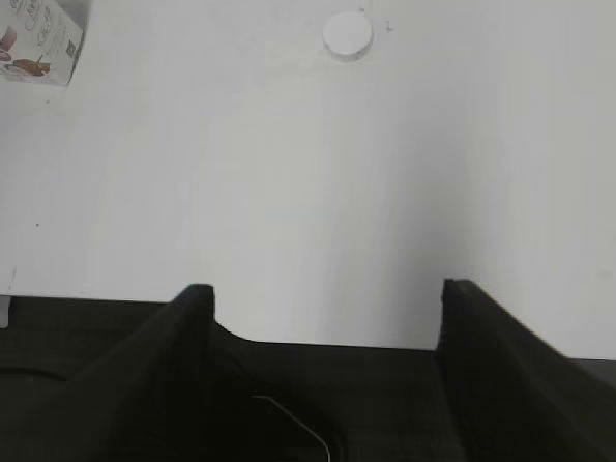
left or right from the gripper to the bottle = left
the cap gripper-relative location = right: 21 mm; up: 33 mm; forward: 335 mm
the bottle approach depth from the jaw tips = 295 mm
